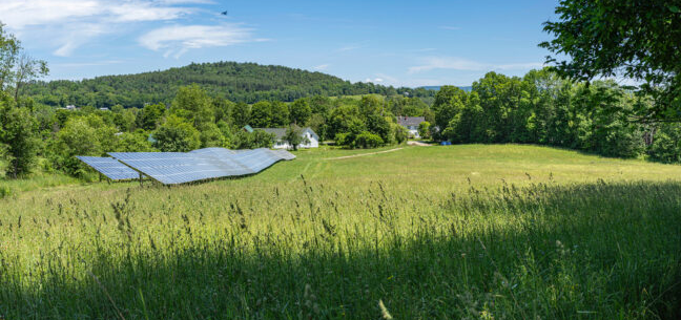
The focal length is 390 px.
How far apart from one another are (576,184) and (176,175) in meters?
21.1

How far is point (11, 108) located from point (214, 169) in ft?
65.9

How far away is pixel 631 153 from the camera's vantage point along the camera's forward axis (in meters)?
56.1

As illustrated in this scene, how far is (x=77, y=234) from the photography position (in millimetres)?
7224

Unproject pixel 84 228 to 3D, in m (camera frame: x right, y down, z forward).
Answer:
(-4.97, 1.33, 7.35)

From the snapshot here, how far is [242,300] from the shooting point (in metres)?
3.55

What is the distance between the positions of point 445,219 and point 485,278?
2.84 m

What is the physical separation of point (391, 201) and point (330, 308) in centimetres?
665

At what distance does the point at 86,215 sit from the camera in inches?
307

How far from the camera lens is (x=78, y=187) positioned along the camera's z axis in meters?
27.7

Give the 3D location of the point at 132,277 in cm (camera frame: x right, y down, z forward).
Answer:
(-264, 149, 482)

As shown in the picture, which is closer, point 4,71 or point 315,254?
point 315,254

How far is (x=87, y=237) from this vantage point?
6875 mm

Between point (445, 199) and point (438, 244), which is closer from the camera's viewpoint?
point (438, 244)

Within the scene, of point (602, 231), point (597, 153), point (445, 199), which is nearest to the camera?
point (602, 231)

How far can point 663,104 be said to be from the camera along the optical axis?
7952 mm

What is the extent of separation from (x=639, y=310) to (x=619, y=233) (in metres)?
3.28

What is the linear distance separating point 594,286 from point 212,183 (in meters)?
21.1

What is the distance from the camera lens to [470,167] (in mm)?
41764

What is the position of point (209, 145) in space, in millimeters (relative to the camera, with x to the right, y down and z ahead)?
(-24967, -2782, 72965)

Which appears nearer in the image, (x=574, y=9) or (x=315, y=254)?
(x=315, y=254)

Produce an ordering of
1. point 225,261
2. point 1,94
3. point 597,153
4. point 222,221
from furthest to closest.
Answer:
point 597,153, point 1,94, point 222,221, point 225,261

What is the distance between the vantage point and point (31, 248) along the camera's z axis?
671 cm
